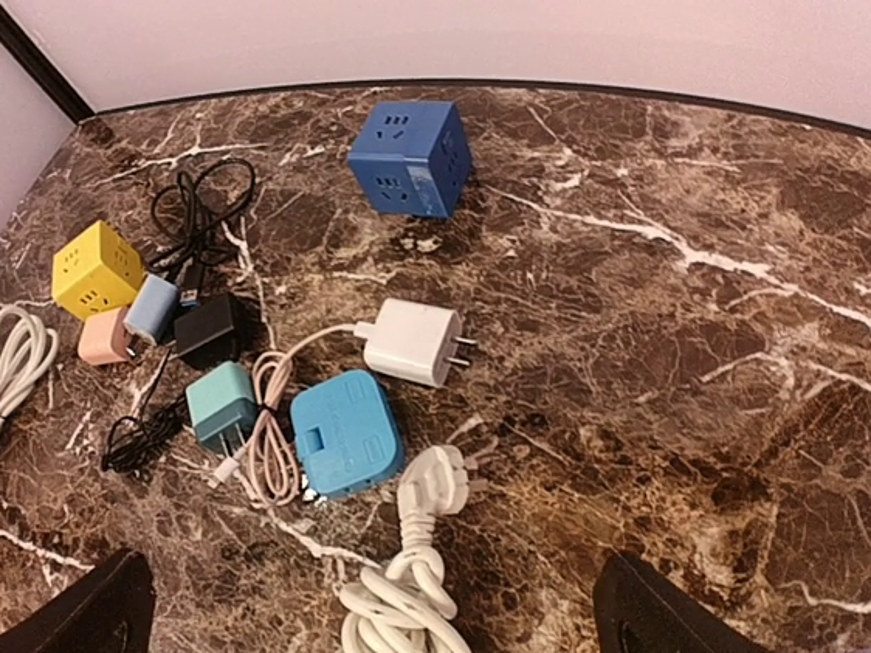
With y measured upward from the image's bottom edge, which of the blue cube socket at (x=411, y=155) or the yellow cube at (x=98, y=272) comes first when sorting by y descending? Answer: the blue cube socket
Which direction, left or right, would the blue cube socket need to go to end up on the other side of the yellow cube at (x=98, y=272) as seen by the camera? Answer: left
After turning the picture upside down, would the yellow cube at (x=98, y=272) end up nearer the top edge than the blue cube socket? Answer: yes
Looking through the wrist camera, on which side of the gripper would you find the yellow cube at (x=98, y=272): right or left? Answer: left
